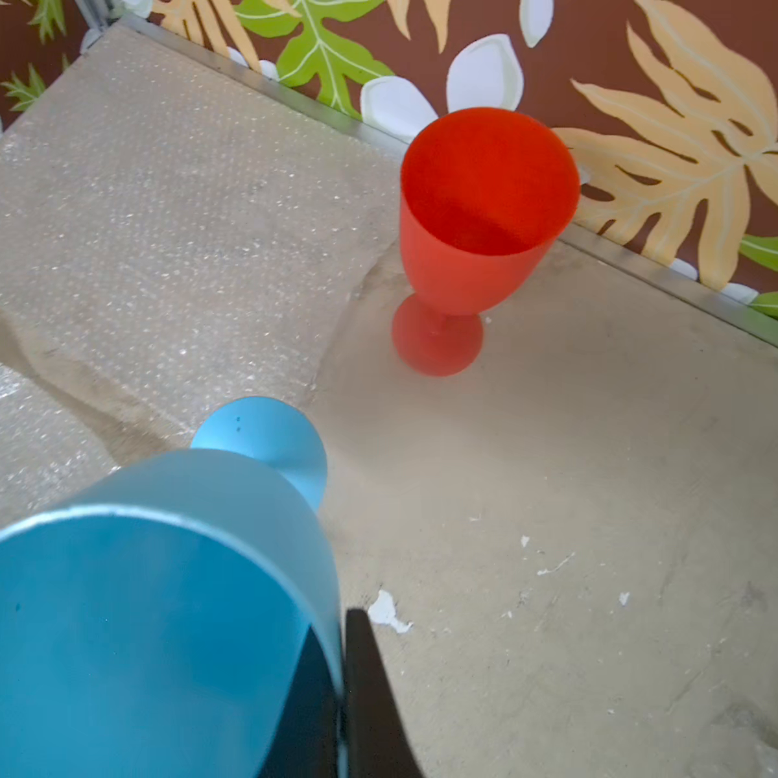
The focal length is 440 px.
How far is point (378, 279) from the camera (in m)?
0.384
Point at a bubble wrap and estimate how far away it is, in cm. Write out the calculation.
Location: (175, 222)
Edge pixels: (80, 361), (268, 98)
Apparent size = sqrt((268 - 80)^2 + (361 - 98)^2) = 323 px
Actual size: about 30.7 cm
Depth = focal length * actual size / apparent size = 440 * 30.7 / 323 = 41.8 cm
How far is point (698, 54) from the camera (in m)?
0.269
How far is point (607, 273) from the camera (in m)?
0.373
